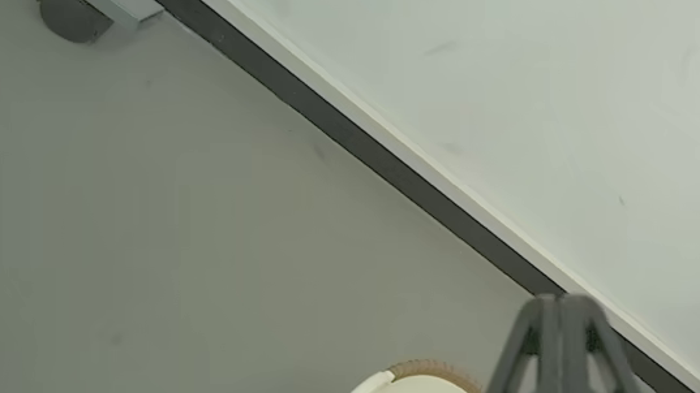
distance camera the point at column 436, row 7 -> 71.7 cm.
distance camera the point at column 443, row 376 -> 49.4 cm.
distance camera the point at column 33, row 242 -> 59.7 cm.
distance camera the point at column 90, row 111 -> 70.9 cm.
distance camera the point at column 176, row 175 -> 70.8 cm.
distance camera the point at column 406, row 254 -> 78.9 cm.
